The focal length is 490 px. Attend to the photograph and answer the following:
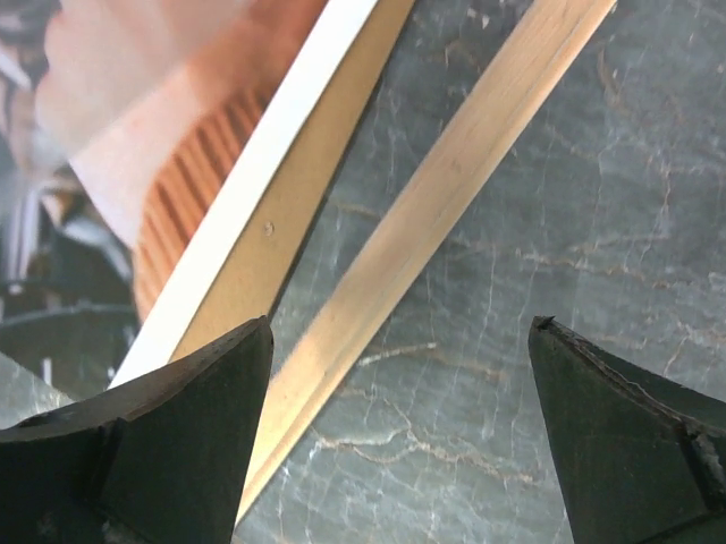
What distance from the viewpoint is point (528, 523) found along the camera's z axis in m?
0.193

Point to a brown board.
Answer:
(295, 193)

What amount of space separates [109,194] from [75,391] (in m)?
0.087

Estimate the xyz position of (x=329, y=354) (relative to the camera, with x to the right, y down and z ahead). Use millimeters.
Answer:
(-13, 34, 203)

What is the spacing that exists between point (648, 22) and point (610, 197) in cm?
6.4

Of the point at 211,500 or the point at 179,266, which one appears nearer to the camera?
the point at 211,500

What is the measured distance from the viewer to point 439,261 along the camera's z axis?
7.51 inches

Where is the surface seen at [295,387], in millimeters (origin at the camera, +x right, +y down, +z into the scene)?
(-28, 48, 207)

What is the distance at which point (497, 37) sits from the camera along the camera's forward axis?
0.178 meters

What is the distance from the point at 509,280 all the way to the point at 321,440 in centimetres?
10.3

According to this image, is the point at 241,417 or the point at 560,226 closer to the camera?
the point at 241,417

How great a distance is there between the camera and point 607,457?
3.50 inches

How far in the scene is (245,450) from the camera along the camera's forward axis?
0.416 feet

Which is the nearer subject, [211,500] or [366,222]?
[211,500]

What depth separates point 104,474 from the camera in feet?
0.228

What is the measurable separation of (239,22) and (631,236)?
0.171 metres

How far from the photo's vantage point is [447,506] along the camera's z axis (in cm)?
19.9

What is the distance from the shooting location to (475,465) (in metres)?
0.195
